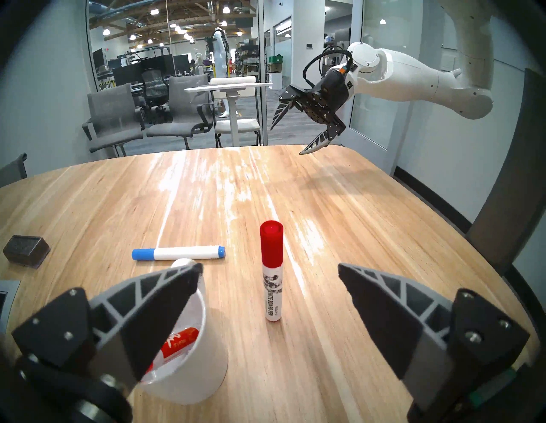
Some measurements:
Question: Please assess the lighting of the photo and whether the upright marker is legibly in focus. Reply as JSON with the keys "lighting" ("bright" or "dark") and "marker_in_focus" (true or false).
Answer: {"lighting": "bright", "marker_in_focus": true}

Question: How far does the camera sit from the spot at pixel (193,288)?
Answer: Its depth is about 9.8 cm.

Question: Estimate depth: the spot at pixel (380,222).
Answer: The camera is 35.3 cm from the spot at pixel (380,222).

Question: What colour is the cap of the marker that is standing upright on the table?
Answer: The cap of the upright marker is red.

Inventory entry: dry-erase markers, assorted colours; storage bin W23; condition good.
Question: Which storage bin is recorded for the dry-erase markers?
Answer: The recorded storage bin is W23.

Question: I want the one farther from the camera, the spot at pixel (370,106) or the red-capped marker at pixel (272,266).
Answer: It would be the spot at pixel (370,106).

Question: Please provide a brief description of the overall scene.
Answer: The photo shows a wooden table in an office-like space, with markers and a white cup resting on it between the dark fingers of a gripper. A white robot arm with a black gripper extends over the table from the upper right. Chairs and further furniture are visible in the background.

